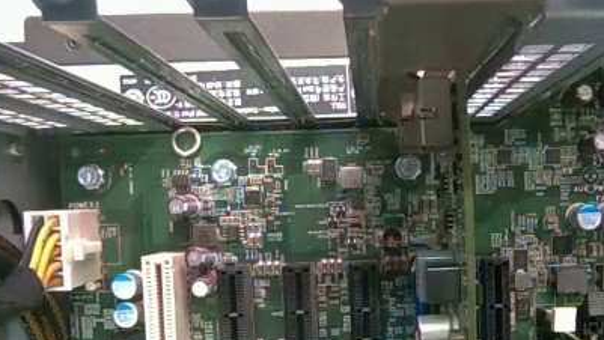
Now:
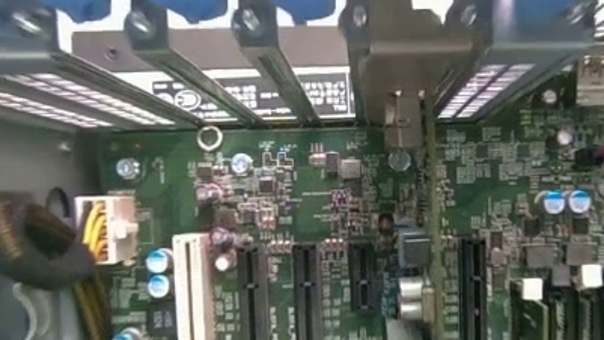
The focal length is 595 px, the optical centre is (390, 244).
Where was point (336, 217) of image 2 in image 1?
[334, 233]
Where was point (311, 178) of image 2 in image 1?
[304, 188]
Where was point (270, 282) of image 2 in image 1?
[257, 308]
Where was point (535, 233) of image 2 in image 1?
[566, 252]
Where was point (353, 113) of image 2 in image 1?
[354, 112]
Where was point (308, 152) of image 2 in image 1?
[301, 158]
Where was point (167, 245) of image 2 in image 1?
[137, 267]
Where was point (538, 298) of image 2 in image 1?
[571, 330]
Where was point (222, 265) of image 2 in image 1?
[200, 290]
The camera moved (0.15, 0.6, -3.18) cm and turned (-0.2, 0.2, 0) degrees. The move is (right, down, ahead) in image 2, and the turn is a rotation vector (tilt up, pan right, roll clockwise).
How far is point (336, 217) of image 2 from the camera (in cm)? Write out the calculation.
Match in image 1: (334, 233)
Lens distortion: small
With the camera's turn undone = (334, 233) rotated by (0.2, -0.2, 0) degrees = (332, 231)
Disparity in y = 231 - 217 = 14 px
Pixels from centre = 231 - 244 = -13 px
Depth = (focal length · move down - pixels from centre · move ahead) / disparity = (595 · 0.6 - (-13) · (-3.18)) / 14 = (357 - 41.34) / 14 = 315.66 / 14 = 22.5 cm
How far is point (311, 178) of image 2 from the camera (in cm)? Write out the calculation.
Match in image 1: (304, 188)
Lens distortion: small
With the camera's turn undone = (304, 188) rotated by (0.2, -0.2, 0) degrees = (302, 186)
Disparity in x = 302 - 311 = -9 px, too small to triangulate
Depth by eye ≈ 22.1 cm
